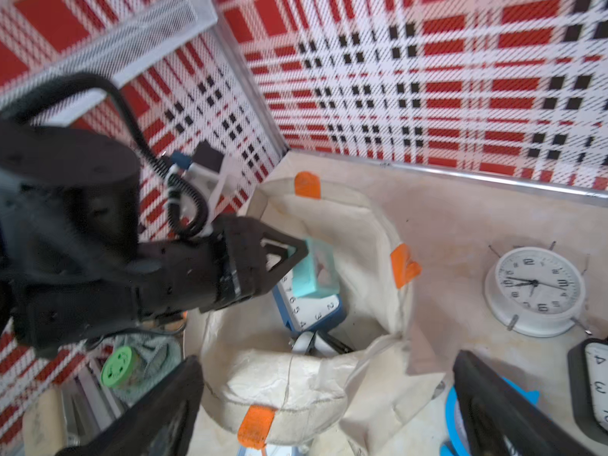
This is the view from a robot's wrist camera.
### Is the white round clock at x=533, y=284 inside a full-height crop that spans from the image's left edge to the gripper?
[A] no [B] yes
[A] no

### Would nudging the camera rightward bring the white round clock closer to the middle of the view?
[A] no [B] yes
[B] yes

